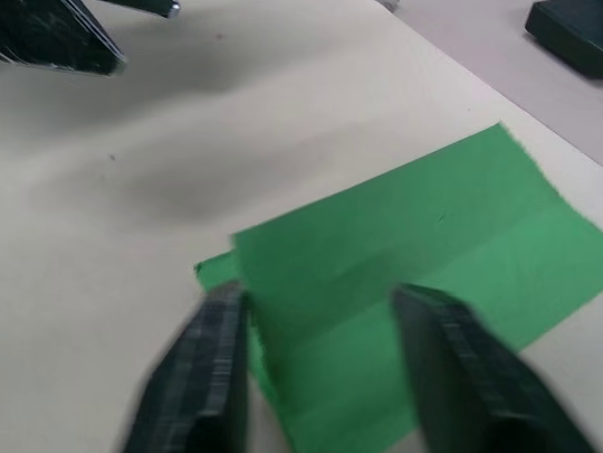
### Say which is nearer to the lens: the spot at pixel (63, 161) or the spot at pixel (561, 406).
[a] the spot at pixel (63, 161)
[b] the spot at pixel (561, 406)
b

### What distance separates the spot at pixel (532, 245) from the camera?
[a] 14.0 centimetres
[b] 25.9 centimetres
a

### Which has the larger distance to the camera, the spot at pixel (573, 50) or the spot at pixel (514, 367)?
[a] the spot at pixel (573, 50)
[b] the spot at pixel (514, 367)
a

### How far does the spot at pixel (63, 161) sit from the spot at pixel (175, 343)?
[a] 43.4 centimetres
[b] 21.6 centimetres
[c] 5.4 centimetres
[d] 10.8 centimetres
d

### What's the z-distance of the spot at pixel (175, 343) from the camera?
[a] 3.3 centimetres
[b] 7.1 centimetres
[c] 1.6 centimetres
b

